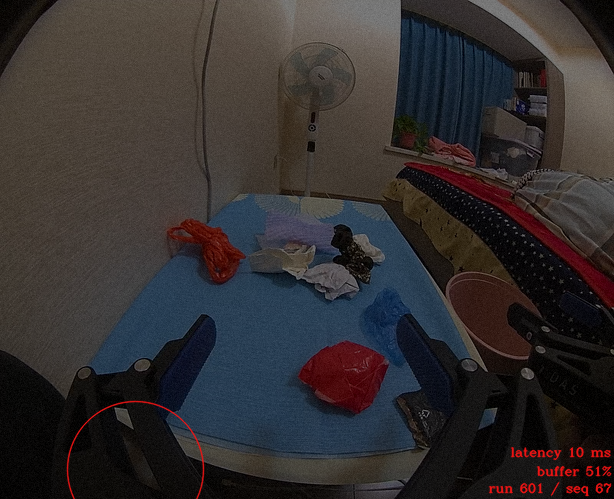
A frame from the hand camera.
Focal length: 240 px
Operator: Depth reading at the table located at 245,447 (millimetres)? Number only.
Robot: 145
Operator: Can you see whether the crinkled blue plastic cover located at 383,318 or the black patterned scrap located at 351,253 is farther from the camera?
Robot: black patterned scrap
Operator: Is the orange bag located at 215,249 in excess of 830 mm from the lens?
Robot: no
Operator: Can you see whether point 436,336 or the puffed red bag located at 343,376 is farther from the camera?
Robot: point 436,336
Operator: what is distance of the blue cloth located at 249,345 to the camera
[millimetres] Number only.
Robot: 251
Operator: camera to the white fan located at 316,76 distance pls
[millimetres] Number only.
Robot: 1028
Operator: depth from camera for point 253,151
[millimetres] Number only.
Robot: 843
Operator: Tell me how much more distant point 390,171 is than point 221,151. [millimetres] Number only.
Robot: 1114
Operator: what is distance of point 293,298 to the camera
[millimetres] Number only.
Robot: 331
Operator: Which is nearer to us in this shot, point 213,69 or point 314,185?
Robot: point 213,69
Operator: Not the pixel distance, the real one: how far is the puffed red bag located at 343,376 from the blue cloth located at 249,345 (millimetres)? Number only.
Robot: 114
